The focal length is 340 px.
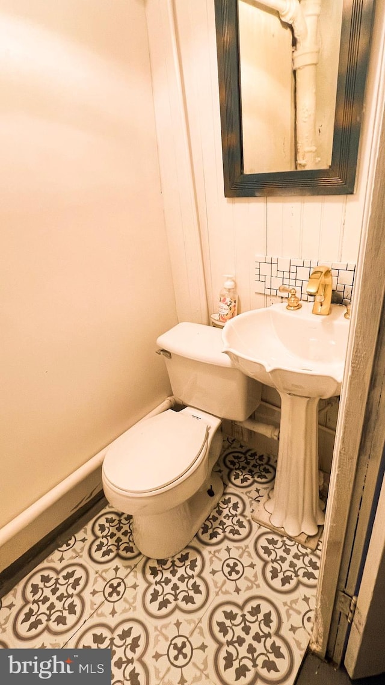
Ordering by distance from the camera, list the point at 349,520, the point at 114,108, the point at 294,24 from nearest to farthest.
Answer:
the point at 349,520, the point at 294,24, the point at 114,108

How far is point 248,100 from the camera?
45.9 inches

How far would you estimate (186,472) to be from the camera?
3.87ft

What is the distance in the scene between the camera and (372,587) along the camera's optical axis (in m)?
0.76

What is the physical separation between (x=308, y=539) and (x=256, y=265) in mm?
1114

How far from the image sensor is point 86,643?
1099 millimetres

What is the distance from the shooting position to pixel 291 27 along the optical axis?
3.34 feet

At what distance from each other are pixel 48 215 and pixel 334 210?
0.95 metres

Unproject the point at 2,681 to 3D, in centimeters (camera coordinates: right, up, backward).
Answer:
(-58, -103, -102)

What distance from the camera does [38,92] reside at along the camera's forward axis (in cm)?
103

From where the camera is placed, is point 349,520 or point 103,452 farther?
point 103,452

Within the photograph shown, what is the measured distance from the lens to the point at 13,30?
0.95 m

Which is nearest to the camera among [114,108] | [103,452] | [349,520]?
[349,520]

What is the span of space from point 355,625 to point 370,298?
0.87 m

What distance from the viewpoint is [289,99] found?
1.09 m

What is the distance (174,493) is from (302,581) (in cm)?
58

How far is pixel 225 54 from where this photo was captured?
112 cm

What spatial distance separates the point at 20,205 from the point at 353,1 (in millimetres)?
1076

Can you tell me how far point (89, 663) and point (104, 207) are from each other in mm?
1541

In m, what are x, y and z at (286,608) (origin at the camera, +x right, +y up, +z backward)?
(0.32, -0.90, -1.14)

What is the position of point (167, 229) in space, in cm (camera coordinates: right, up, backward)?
(-12, 52, -156)

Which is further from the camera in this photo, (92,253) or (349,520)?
(92,253)

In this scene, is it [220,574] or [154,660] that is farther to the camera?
[220,574]
